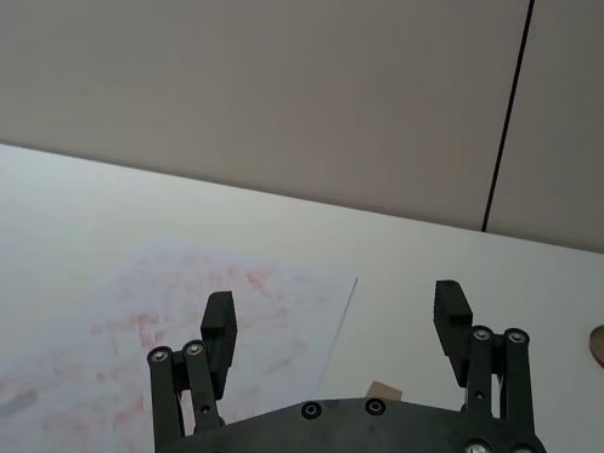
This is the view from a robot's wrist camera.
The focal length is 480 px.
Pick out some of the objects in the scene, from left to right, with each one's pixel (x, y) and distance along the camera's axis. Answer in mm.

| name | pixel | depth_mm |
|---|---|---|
| black plastic part | [218, 326] | 134 |
| small brown wooden block | [377, 389] | 324 |
| black plastic part | [452, 312] | 138 |

